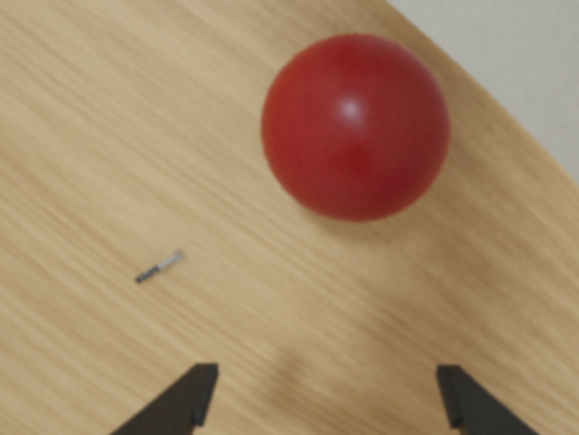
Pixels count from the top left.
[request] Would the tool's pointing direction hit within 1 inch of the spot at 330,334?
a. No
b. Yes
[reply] a
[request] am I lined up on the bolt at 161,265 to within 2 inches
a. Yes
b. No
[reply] b
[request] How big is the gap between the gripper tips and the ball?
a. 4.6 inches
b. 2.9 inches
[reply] b
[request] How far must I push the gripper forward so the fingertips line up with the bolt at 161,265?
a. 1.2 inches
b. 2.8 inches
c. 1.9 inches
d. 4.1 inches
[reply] d
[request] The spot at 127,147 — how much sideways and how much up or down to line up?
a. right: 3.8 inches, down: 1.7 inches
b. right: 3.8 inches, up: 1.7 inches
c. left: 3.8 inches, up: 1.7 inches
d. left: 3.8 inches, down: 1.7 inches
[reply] c
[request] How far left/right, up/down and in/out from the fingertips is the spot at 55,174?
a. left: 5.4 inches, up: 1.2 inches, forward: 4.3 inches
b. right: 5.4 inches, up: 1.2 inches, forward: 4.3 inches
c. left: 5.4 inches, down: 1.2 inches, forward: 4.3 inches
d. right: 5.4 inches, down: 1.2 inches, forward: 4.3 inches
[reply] a
